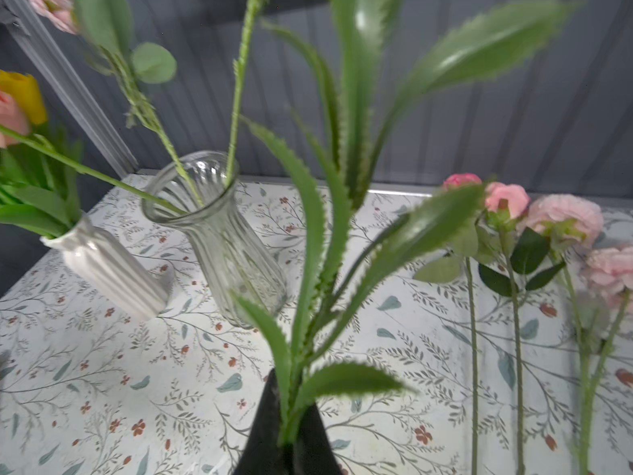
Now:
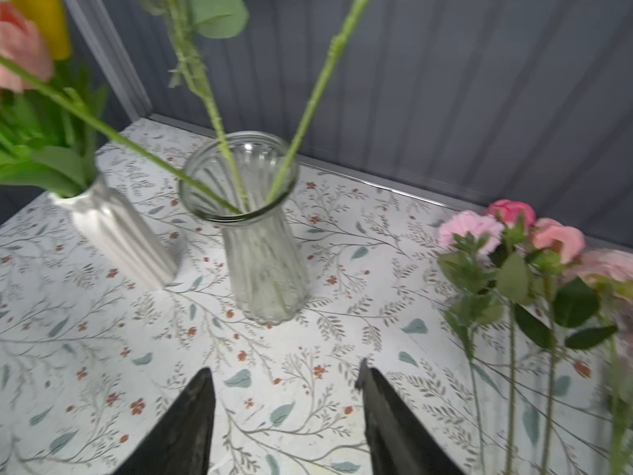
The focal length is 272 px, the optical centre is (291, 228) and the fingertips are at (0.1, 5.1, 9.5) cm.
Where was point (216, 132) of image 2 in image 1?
[172, 157]
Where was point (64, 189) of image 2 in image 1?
[52, 230]
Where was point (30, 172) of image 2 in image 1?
[18, 213]
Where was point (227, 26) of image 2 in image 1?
[163, 72]
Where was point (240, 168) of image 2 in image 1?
[198, 184]
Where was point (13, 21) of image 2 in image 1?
out of view
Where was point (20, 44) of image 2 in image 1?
[0, 109]
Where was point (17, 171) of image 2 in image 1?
[5, 212]
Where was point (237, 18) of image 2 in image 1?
[169, 64]
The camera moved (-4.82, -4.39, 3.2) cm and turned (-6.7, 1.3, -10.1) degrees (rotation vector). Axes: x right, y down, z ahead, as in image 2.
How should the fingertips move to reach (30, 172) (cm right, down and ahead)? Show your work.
Match in image 1: (18, 213)
Lens distortion: small, but non-square pixels can throw off triangulation
Depth ~ 20.4 cm
Right of the camera ~ -19.6 cm
Down from the camera ~ -3.9 cm
Offset = (right, down, depth) - fingertips = (-19.6, -3.9, 20.4) - (0.1, 5.1, 9.5) = (-19.7, -9.0, 10.9) cm
Would the fingertips close on that exact spot? no
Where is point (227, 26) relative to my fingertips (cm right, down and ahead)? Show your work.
Match in image 1: (163, 72)
Lens distortion: small
Without the rotation = (163, 72) rotated by (6.7, -1.3, 10.1) degrees = (179, 1)
Shift in x = 179 - 227 = -48 px
Pixels from centre = 179 - 291 = -112 px
Depth = (focal length * move right - pixels from centre * move ahead) / shift = (272 * (-4.82) - (-112) * 3.2) / (-48) = (-1311.04 - (-358.4)) / (-48) = -952.64 / (-48) = 19.8 cm
Right of the camera ~ -4.7 cm
Down from the camera ~ -13.7 cm
Offset = (right, down, depth) - fingertips = (-4.7, -13.7, 19.8) - (0.1, 5.1, 9.5) = (-4.8, -18.8, 10.3) cm
Would the fingertips close on that exact spot? no
